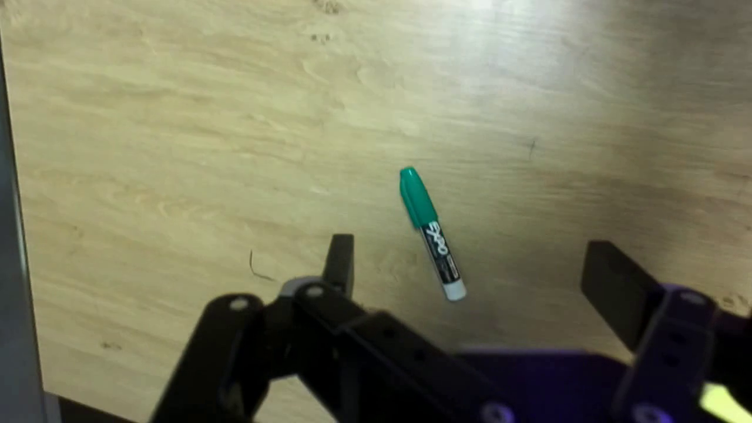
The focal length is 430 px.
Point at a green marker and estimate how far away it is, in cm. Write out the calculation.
Pixel: (440, 249)
Opposite edges: (404, 168), (457, 300)
Apparent span = √((457 - 404)² + (300 - 168)²) = 142 px
Real span ≈ 12.9 cm
Depth = focal length · real span / apparent span = 430 · 12.9 / 142 = 39.1 cm
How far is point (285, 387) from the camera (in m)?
0.483
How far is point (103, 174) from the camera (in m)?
0.455
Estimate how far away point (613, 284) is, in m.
0.138
